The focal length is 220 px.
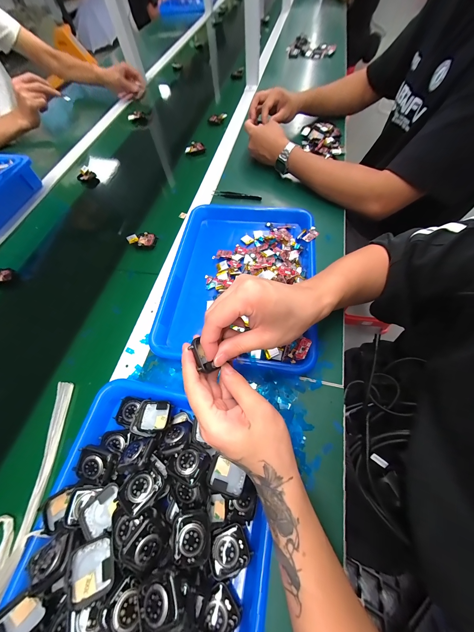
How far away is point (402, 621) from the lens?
52.0 centimetres

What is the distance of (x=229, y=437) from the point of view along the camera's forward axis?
7.23 inches

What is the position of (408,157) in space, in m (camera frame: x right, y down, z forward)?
(0.288, -0.266, 0.376)

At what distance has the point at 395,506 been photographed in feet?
1.007

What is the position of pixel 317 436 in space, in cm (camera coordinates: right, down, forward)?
(10.6, 15.9, 29.5)

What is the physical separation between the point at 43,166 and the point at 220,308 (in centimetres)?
86.1

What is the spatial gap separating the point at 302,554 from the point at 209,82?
2.583 meters

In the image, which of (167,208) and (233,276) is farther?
(167,208)

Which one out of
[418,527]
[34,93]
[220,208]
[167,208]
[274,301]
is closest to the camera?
[274,301]

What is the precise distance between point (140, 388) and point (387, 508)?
382 millimetres

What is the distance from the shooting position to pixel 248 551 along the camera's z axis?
23.2cm

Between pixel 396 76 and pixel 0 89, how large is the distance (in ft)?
4.006

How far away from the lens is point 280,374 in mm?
332

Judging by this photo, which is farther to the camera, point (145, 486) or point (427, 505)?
point (427, 505)

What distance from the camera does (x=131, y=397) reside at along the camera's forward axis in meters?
0.315

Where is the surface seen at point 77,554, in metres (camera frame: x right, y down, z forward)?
(-0.153, 0.229, 0.215)

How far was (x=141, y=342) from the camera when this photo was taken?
367 mm

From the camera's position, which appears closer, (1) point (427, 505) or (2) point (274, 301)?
(2) point (274, 301)

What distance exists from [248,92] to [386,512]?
3.720 feet

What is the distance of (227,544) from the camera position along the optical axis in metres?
0.235

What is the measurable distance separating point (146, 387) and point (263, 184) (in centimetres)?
51.6

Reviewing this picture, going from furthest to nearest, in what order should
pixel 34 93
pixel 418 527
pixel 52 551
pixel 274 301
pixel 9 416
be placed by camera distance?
pixel 9 416
pixel 34 93
pixel 418 527
pixel 52 551
pixel 274 301

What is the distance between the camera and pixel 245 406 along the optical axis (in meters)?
0.208
